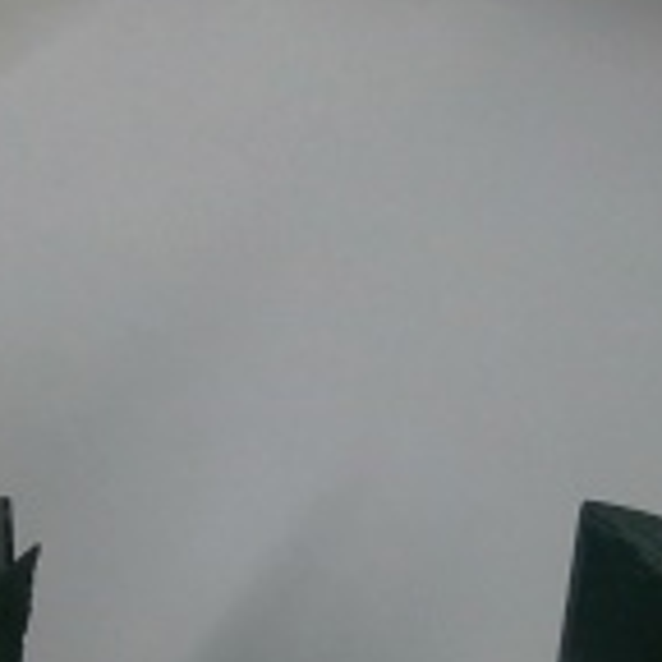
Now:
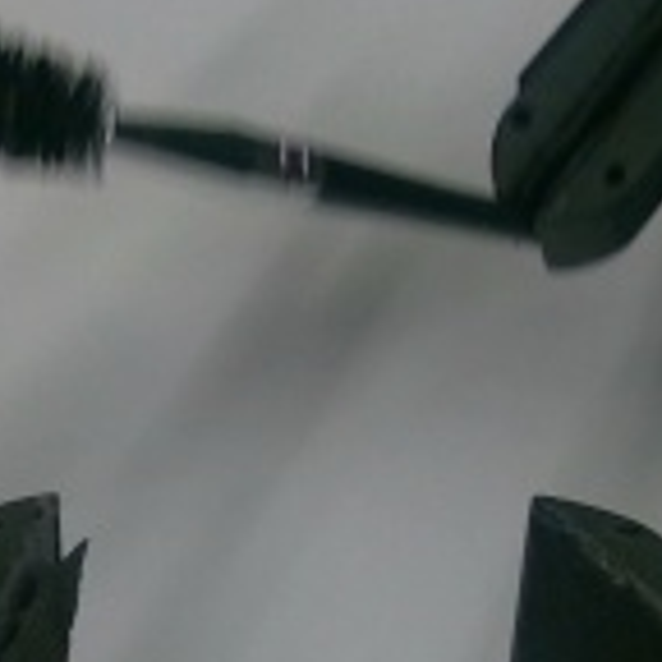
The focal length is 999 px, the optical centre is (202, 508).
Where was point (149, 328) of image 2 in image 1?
[339, 96]
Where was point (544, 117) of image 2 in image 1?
moved
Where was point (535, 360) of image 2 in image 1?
out of view
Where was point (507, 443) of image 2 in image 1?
out of view
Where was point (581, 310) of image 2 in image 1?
out of view
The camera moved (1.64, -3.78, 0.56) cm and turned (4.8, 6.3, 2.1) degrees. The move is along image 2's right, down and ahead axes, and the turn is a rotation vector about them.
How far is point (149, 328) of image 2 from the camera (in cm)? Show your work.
Same point in image 1: (339, 96)
Lens distortion: small
Corrected for the turn = (339, 96) rotated by (-4.8, -6.3, -2.1) degrees = (213, 191)
Parallax in y = 191 − 328 = -137 px
Pixels from centre = 191 − 508 = -317 px
Depth = (focal length × move down − pixels from centre × move ahead) ÷ parallax = (999 × (-3.78) − (-317) × 0.56) ÷ (-137) = (-3776.22 − (-177.52)) ÷ (-137) = -3598.7 ÷ (-137) = 26.3 cm
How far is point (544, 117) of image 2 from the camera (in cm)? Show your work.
Same point in image 1: it moved, so can't triangulate
Depth by eye ≈ 14.2 cm
